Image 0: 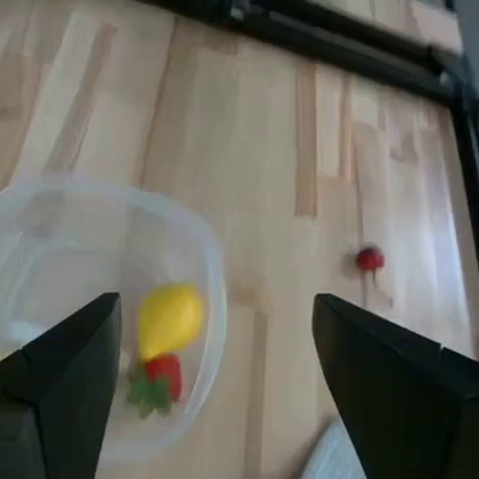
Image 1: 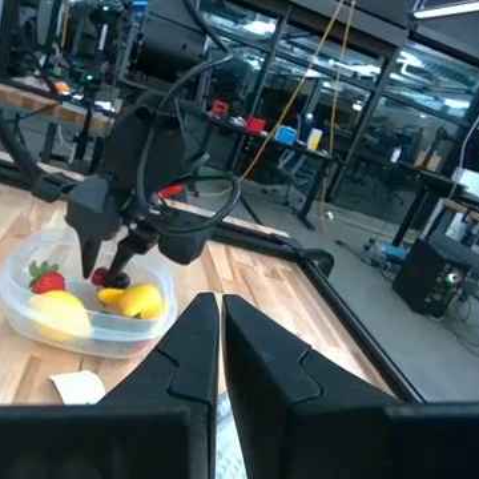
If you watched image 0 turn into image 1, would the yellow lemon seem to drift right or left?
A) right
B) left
B
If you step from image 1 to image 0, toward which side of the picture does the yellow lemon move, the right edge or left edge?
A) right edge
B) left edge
A
